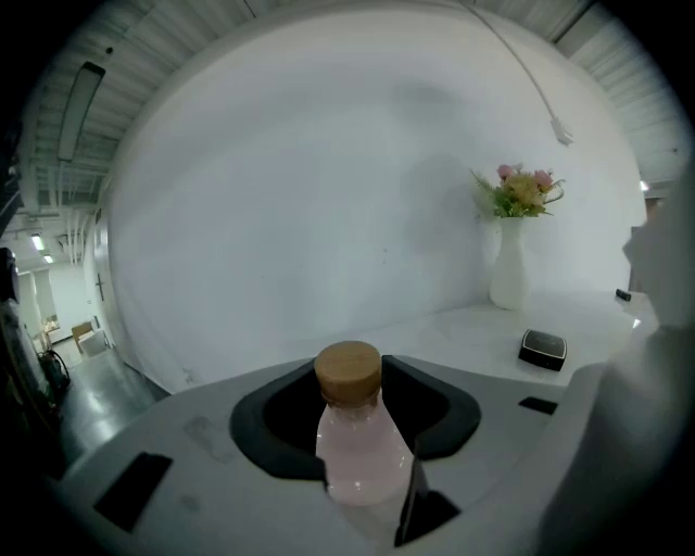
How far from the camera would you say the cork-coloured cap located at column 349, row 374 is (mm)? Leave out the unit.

72

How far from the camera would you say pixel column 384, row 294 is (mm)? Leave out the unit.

369

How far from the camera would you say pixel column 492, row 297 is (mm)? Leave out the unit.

302

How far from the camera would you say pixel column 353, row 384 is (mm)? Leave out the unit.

70

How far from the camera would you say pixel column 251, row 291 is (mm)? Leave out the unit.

409

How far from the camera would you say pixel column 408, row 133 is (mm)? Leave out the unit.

298

